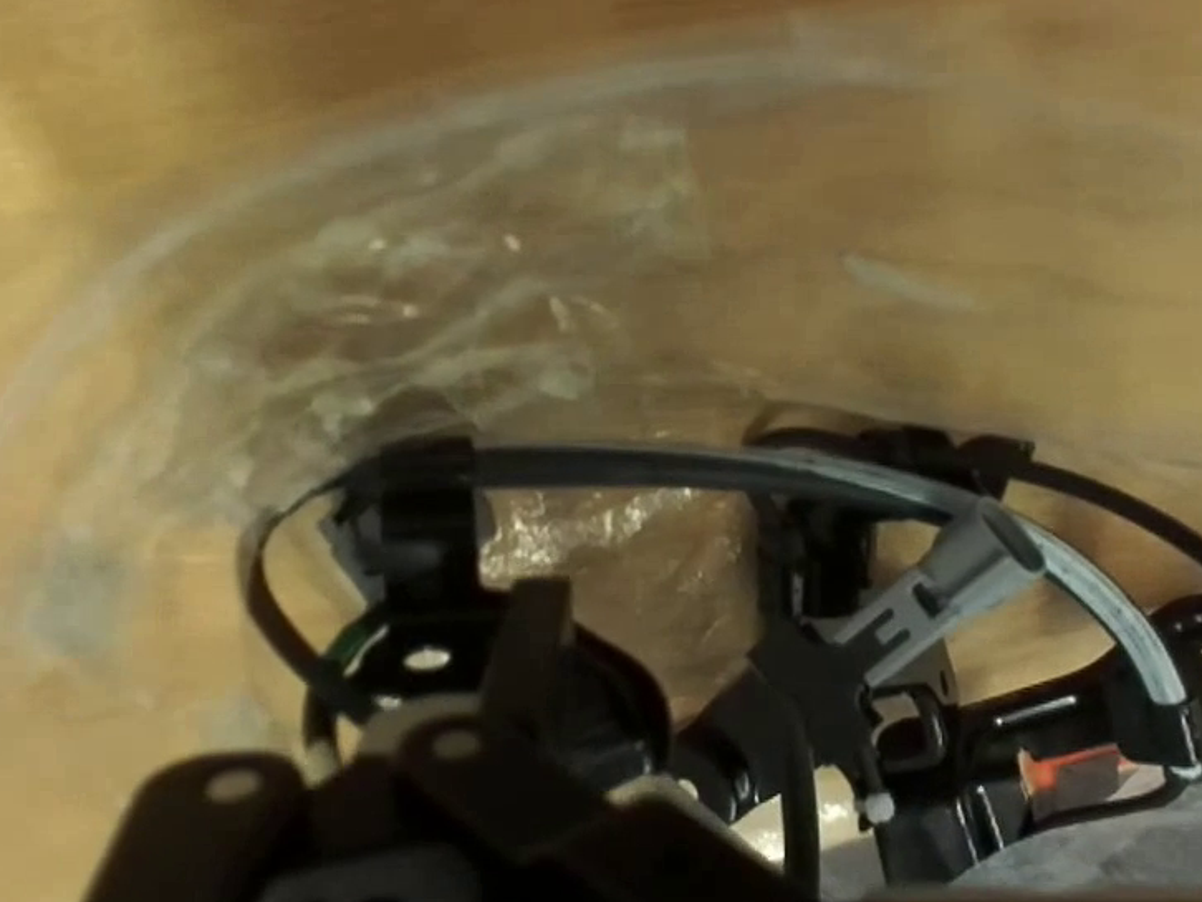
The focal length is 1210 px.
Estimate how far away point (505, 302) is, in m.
0.22
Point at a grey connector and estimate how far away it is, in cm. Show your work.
Pixel: (979, 565)
Edges: (865, 651), (1024, 527)
Span in the image = √((1024 - 865)² + (651 - 527)²) = 202 px
Physical span ≈ 3.8 cm
Distance = focal length × physical span / span in the image = 1210 × 3.8 / 202 = 22.8 cm
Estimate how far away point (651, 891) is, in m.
0.09
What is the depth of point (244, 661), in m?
0.26
